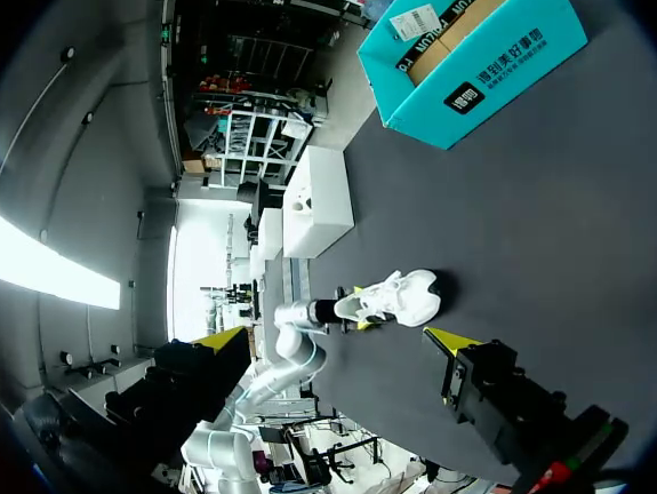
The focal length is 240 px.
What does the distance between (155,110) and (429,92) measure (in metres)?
4.399

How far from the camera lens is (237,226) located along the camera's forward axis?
485.0cm

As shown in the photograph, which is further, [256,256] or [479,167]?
[256,256]

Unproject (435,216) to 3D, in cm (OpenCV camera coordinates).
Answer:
(21.6, -6.1, 44.7)

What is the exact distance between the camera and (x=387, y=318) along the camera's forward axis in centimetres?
52.4

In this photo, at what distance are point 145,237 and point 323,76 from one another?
4.734 metres

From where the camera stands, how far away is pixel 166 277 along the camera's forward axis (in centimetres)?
407.5

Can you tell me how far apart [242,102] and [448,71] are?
339.1 cm

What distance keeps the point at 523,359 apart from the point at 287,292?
4.806 feet

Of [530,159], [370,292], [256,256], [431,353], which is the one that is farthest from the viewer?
[256,256]

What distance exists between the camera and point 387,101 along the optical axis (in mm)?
383

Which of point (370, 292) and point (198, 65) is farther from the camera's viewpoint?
point (198, 65)

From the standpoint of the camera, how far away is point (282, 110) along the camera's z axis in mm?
3059

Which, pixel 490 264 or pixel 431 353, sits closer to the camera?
pixel 431 353

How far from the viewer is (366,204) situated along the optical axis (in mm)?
698

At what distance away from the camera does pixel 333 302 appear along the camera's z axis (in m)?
0.675

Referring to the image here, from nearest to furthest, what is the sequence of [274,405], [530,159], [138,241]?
[530,159]
[274,405]
[138,241]

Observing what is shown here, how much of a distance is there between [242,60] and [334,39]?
2.280 m

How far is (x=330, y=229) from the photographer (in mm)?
757

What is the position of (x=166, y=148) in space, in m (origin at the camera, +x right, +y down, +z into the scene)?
(-3.227, -1.930, 3.657)

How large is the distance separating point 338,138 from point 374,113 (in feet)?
7.491

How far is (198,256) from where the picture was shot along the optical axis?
14.718ft

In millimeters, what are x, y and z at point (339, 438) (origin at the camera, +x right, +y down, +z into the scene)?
(124, 2487, 2386)
